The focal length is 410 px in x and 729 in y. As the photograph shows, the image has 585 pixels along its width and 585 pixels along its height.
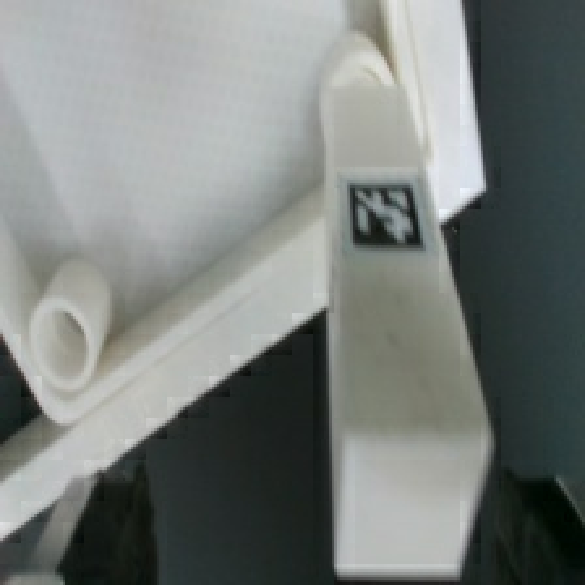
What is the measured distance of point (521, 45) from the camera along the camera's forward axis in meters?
0.206

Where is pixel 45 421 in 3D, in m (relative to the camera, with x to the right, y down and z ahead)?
(-0.151, 0.045, 0.250)

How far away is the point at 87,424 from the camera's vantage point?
8.95 inches

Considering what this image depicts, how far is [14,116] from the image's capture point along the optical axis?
0.206 metres

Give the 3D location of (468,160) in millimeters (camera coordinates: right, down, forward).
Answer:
(79, -33, 191)

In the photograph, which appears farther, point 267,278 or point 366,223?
point 267,278

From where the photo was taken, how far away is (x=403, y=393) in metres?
0.092

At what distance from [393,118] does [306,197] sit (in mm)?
70

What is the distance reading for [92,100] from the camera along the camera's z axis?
0.669 ft

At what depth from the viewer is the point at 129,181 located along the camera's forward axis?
0.708 feet

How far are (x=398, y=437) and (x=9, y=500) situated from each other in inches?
9.81

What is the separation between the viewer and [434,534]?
95mm

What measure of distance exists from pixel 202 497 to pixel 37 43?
18.2 cm

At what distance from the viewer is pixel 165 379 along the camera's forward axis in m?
0.221

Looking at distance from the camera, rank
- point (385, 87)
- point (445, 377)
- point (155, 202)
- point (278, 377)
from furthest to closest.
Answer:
1. point (278, 377)
2. point (155, 202)
3. point (385, 87)
4. point (445, 377)

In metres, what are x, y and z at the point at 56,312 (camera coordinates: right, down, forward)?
(-0.129, 0.007, 0.222)

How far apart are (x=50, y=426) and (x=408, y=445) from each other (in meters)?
0.230

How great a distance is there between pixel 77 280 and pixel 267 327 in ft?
0.329

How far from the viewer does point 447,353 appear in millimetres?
98

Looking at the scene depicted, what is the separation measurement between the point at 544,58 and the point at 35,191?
26.4 cm

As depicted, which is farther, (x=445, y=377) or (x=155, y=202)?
(x=155, y=202)

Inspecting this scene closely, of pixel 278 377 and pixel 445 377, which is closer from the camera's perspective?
pixel 445 377

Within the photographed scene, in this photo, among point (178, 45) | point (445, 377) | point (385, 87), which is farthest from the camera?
point (178, 45)
